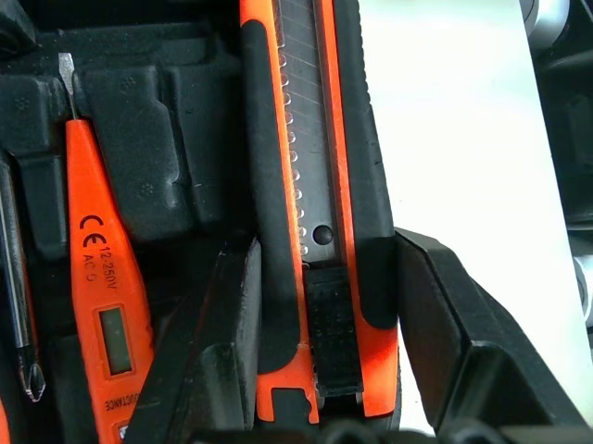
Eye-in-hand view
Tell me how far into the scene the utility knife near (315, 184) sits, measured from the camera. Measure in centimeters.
9.8 centimeters.
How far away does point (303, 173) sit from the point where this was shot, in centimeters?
It's roughly 9.9 centimeters from the lens.
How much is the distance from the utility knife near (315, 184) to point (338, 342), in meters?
The distance is about 0.042 meters.
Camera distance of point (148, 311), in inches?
Around 3.9 inches.
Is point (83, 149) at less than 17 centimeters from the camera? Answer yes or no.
yes
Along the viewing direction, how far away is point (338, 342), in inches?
Point (338, 342) sits about 3.7 inches away.
